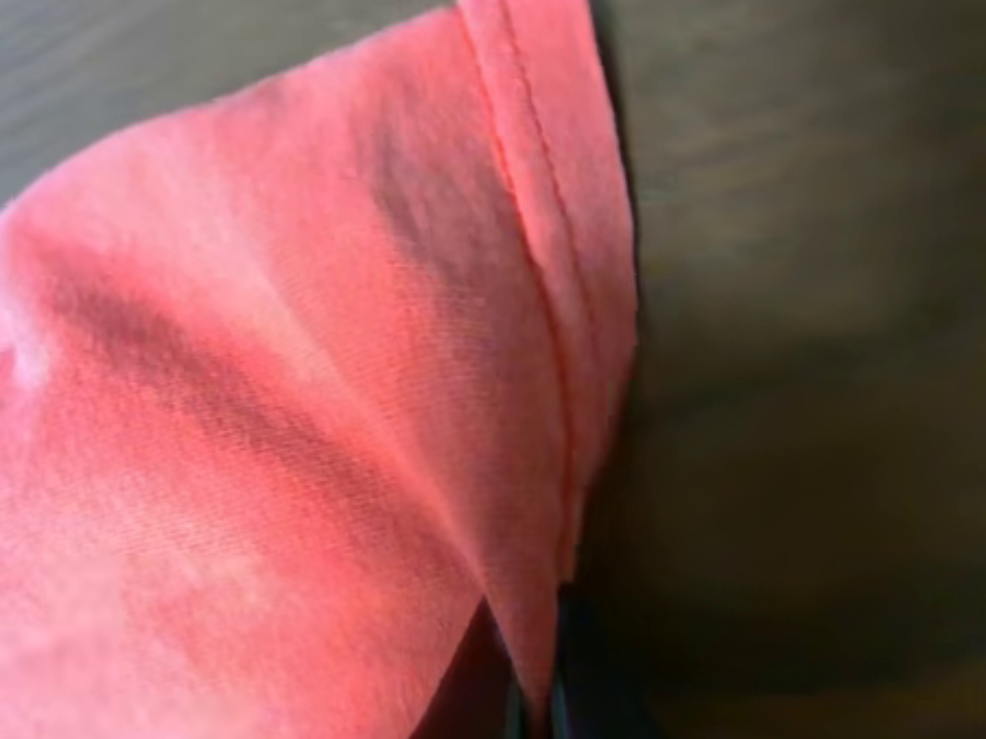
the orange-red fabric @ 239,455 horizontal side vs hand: left
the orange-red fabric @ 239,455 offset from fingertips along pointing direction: 2.2 centimetres
